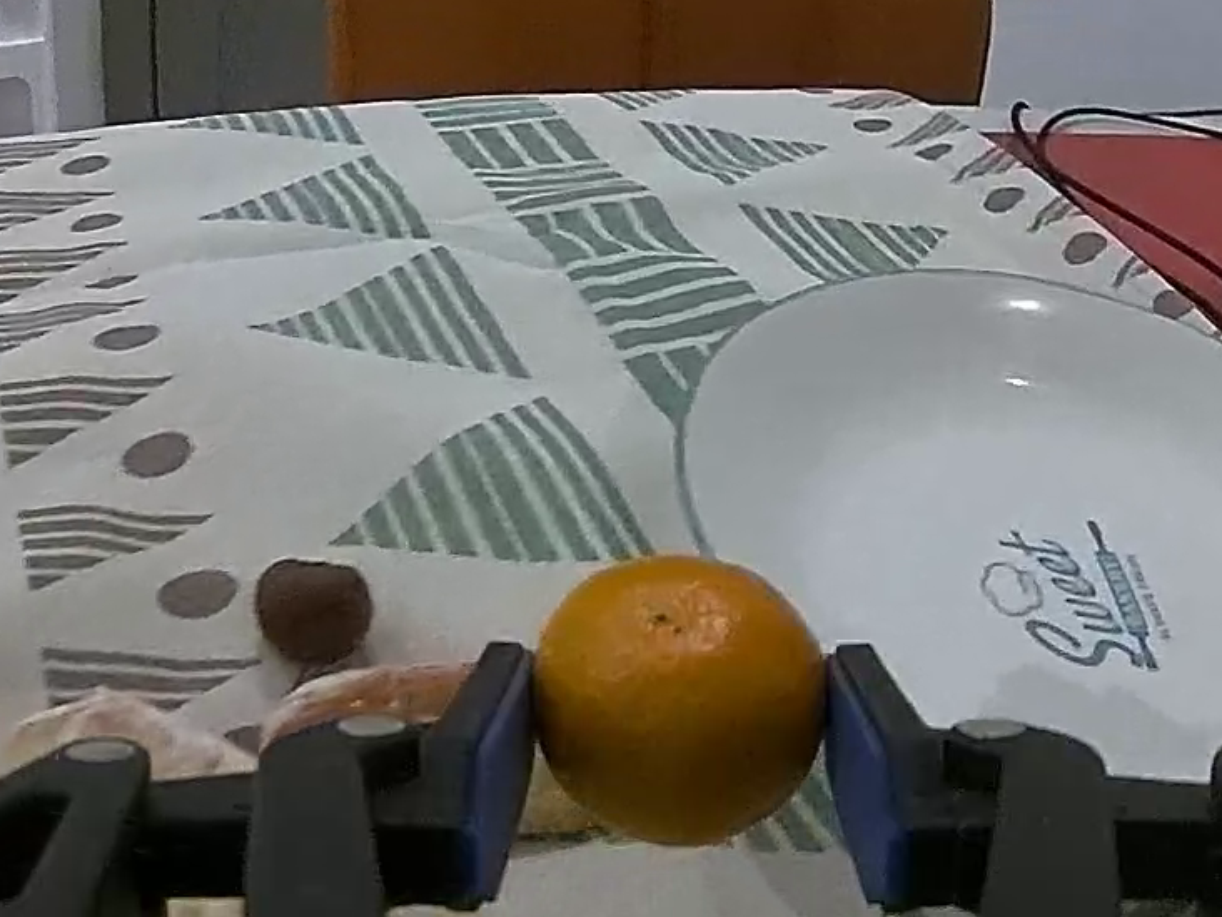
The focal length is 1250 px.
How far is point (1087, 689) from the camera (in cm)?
27.8
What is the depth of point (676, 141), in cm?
51.0
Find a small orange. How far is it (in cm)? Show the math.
Pixel: (676, 677)
Edge pixels: (677, 555), (677, 844)
Apparent size = 844 − 555 = 289 px
Real size ≈ 3.4 cm
Distance from the camera = focal length × real size / apparent size = 1250 × 3.4 / 289 = 14.7 cm
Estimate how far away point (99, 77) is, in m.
1.533
